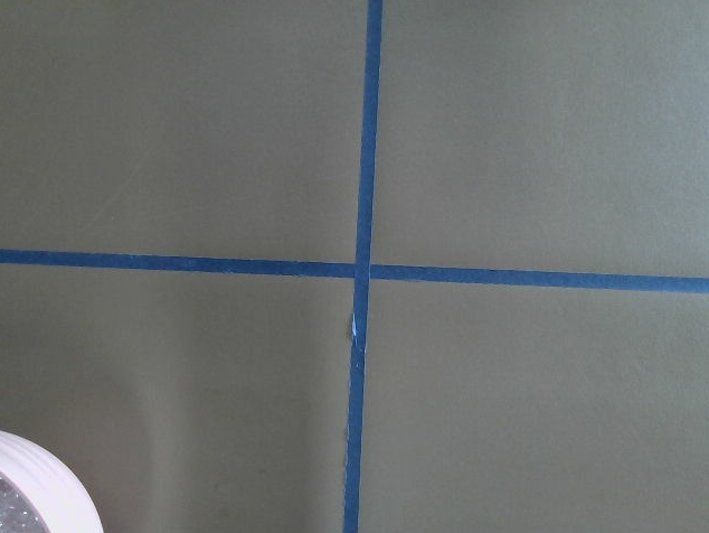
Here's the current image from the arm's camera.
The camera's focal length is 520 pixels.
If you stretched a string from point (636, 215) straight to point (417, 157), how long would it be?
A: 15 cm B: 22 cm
A

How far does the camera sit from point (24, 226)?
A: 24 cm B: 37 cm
B

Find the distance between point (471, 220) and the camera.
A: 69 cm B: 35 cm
B

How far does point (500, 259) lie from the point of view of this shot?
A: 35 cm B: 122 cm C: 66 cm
A

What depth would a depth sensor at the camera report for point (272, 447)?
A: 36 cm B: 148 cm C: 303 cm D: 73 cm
A

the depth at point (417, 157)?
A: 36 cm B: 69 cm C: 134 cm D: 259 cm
A

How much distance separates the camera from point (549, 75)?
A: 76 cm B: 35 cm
B

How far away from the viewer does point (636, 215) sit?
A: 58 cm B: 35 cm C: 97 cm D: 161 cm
B

